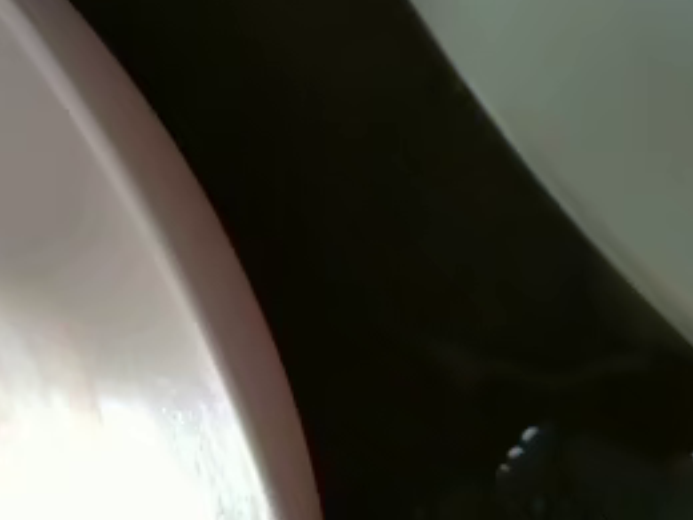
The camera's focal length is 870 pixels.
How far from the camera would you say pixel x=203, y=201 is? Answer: It's about 93 millimeters away.
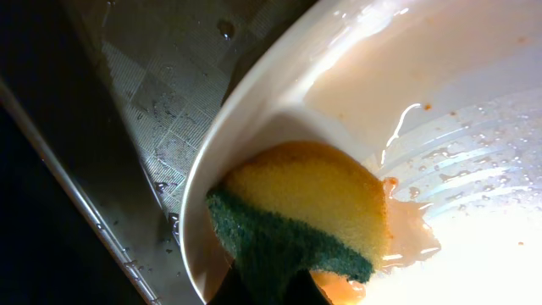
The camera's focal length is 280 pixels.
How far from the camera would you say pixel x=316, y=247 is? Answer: It's about 74 millimeters away.
